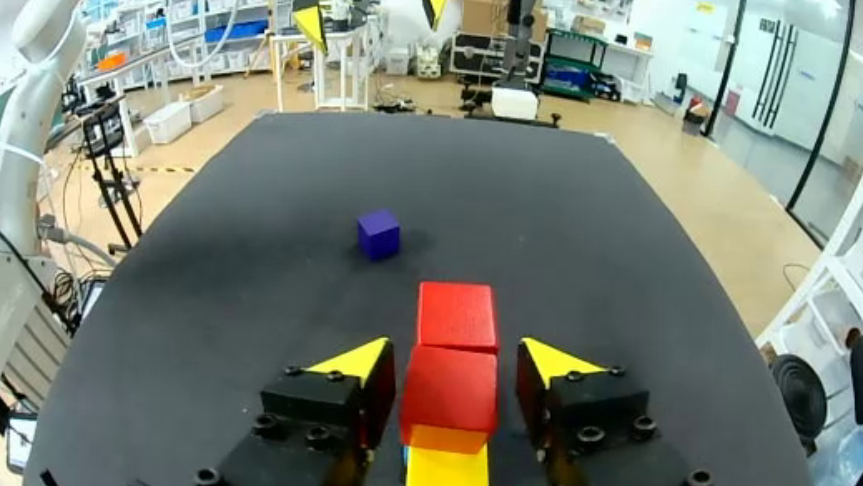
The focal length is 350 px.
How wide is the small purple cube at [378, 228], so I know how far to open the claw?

3.8 centimeters

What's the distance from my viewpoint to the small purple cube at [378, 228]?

30.4 centimeters

